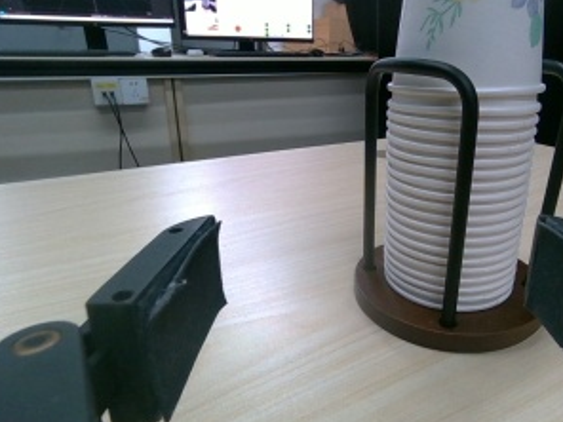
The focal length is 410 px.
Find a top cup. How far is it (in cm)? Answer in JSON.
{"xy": [470, 25], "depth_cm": 16.5}
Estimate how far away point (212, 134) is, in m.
1.605
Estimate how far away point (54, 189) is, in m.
0.401
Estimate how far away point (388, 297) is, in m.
0.219
